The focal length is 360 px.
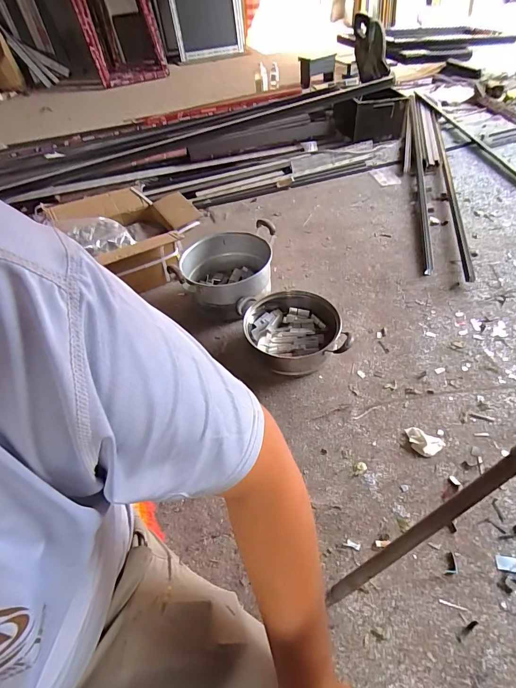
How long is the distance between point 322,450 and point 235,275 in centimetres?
73.2

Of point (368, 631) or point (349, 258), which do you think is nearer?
point (368, 631)

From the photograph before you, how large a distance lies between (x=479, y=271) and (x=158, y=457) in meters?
1.356

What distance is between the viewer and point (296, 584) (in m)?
0.345

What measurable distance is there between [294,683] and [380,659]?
1.205 ft

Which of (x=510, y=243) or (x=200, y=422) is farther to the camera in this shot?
(x=510, y=243)

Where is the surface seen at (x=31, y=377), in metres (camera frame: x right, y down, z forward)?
(-0.098, 0.015, 0.159)

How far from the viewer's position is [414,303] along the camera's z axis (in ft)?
3.867

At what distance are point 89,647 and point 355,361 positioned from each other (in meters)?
0.842

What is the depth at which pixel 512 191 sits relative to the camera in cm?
163.2

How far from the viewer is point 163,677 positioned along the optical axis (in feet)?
1.197

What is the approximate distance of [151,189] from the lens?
1.961 m

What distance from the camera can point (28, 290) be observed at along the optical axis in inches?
5.86

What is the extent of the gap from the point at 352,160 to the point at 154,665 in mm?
2193

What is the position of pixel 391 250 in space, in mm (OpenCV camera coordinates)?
(509, -355, 1384)

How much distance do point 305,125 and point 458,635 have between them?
97.94 inches

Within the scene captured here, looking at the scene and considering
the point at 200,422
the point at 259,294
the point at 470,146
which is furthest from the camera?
the point at 470,146

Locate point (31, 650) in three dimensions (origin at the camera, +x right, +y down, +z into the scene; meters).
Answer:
(-0.133, 0.181, 0.215)

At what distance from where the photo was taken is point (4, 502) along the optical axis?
169mm

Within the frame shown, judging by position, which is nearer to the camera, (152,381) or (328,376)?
(152,381)

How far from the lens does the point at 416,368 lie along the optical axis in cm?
99.3

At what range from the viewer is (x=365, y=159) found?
1989 millimetres

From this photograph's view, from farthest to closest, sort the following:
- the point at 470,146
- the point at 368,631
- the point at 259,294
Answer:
the point at 470,146
the point at 259,294
the point at 368,631
